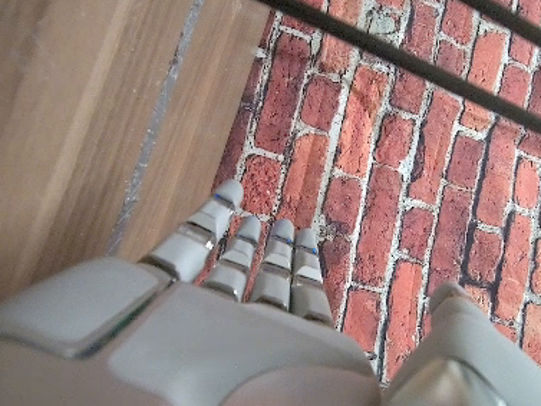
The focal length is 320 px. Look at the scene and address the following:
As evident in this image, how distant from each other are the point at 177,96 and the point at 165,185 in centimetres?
7.5

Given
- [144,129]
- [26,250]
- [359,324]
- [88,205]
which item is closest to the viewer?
[26,250]

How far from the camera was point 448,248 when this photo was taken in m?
0.508

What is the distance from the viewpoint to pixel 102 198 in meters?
0.206

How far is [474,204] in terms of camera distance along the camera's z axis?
520 millimetres

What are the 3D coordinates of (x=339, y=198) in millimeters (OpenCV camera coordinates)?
(113, -6, 502)

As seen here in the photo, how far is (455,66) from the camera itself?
1.778 ft

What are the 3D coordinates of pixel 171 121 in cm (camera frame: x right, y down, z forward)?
(-7.6, -5.9, 27.3)

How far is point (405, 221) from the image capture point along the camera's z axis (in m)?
0.509

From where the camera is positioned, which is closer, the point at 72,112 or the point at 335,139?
the point at 72,112

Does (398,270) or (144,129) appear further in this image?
(398,270)

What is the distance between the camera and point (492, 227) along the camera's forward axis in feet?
1.693

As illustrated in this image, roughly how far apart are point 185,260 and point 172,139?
8.00 inches

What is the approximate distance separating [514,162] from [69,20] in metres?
0.650

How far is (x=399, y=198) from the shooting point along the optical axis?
1.689ft

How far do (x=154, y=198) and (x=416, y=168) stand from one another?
16.65 inches

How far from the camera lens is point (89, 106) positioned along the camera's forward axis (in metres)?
0.170

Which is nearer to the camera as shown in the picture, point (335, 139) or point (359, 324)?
point (359, 324)

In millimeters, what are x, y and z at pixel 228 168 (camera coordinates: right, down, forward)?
(-60, -47, 505)

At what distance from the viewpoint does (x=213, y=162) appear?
0.461 metres

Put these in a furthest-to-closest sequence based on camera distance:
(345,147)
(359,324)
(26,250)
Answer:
1. (345,147)
2. (359,324)
3. (26,250)

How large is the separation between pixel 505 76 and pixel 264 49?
0.435m
